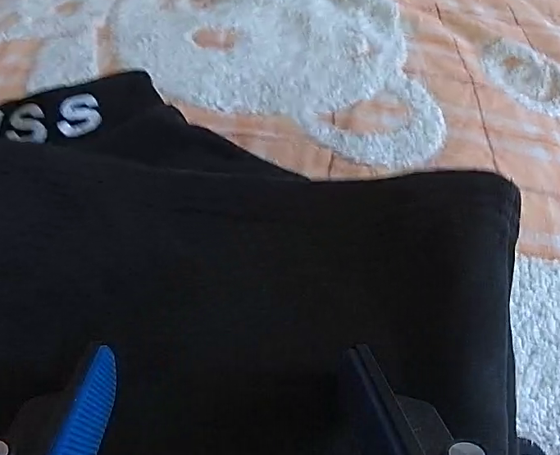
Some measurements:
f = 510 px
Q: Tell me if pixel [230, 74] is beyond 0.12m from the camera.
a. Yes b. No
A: a.
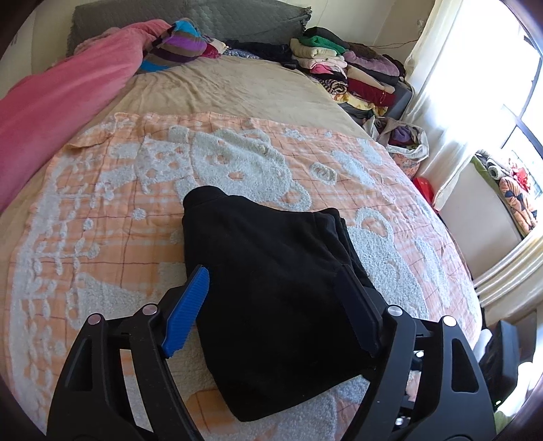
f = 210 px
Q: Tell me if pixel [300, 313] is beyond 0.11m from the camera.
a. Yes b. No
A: a.
